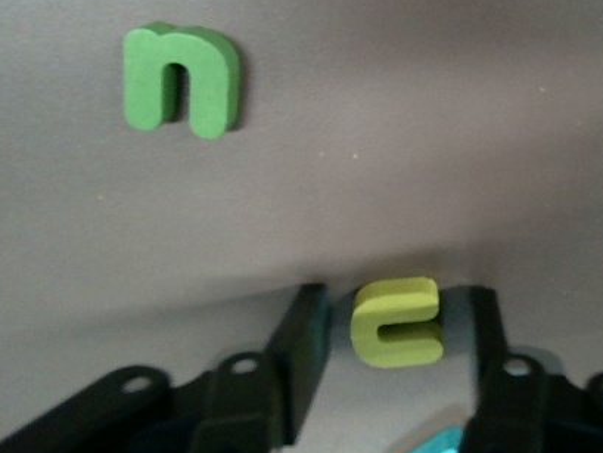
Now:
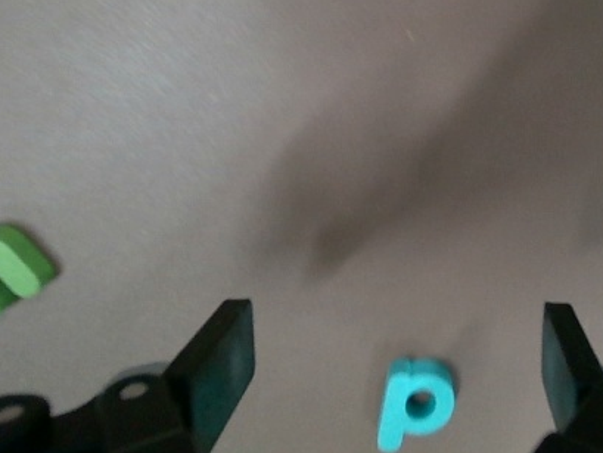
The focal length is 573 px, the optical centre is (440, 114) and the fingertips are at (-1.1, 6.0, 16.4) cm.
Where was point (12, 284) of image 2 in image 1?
[197, 112]
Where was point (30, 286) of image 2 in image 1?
[210, 126]
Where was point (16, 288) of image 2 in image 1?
[198, 122]
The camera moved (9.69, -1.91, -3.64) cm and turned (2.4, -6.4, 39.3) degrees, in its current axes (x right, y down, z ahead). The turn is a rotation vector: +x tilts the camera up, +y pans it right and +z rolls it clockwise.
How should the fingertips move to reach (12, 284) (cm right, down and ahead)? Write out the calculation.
In image 1: (197, 112)
Lens distortion: small
Corrected for the turn = (197, 112) rotated by (-2.4, 6.4, -39.3) degrees = (323, 263)
Shift in x = 323 - 12 = 311 px
Pixels from centre = 323 - 440 = -117 px
Depth = (focal length * move right - pixels from centre * move ahead) / shift = (573 * 9.69 - (-117) * (-3.64)) / 311 = (5552.37 - 425.88) / 311 = 5126.49 / 311 = 16.5 cm
Right of the camera: about -12.5 cm
Down from the camera: about 5.0 cm
From the fingertips = (right, down, depth) - fingertips = (-12.5, 5.0, 16.5) - (-1.1, 6.0, 16.4) = (-11.4, -1.0, 0.1) cm
If I closed now, would that point be between the fingertips? no
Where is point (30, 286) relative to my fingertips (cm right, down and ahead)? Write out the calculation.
In image 1: (210, 126)
Lens distortion: small
Corrected for the turn = (210, 126) rotated by (-2.4, 6.4, -39.3) degrees = (340, 266)
Shift in x = 340 - 30 = 310 px
Pixels from centre = 340 - 440 = -100 px
Depth = (focal length * move right - pixels from centre * move ahead) / shift = (573 * 9.69 - (-100) * (-3.64)) / 310 = (5552.37 - 364) / 310 = 5188.37 / 310 = 16.7 cm
Right of the camera: about -12.1 cm
Down from the camera: about 5.1 cm
From the fingertips = (right, down, depth) - fingertips = (-12.1, 5.1, 16.7) - (-1.1, 6.0, 16.4) = (-11.0, -0.9, 0.3) cm
If I closed now, would that point be between the fingertips? no
